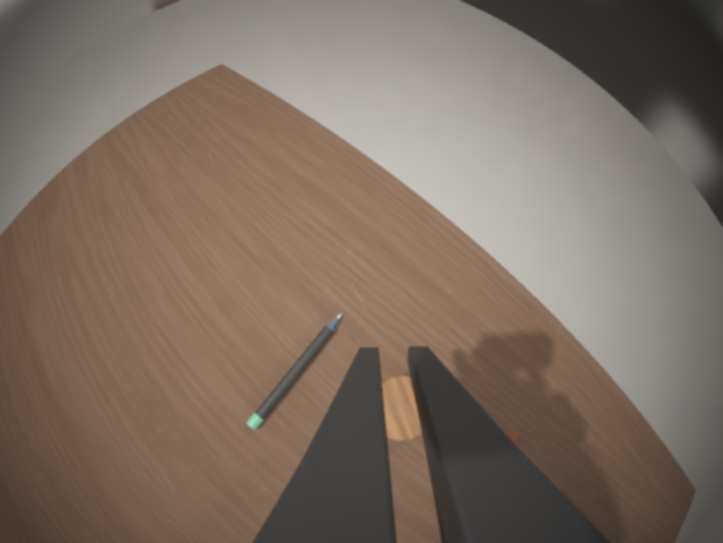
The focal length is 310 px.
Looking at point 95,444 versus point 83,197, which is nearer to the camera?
point 95,444

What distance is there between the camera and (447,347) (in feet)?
0.900

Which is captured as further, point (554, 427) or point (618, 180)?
point (618, 180)

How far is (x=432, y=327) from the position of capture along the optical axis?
28.1cm

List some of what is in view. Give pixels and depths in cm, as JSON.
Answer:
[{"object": "cylinder", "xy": [400, 408], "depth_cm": 22.1}, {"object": "pen", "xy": [292, 375], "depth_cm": 23.9}]

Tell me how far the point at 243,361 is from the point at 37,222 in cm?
39.7

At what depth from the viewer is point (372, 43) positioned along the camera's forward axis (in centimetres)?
191.8

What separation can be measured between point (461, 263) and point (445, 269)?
0.021 metres

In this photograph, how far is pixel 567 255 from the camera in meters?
1.304

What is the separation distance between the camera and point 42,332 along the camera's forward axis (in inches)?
8.43

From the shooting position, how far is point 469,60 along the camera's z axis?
6.635ft

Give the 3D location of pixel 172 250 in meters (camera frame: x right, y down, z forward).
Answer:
(-0.197, -0.022, 0.278)

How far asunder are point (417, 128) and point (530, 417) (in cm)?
155.8

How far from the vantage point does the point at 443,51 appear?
2.022 meters

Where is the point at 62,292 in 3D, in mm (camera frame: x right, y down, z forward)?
(-349, 24, 238)

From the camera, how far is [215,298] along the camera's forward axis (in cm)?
26.6

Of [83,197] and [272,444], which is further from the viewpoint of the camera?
[83,197]

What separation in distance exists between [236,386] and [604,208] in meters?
2.167
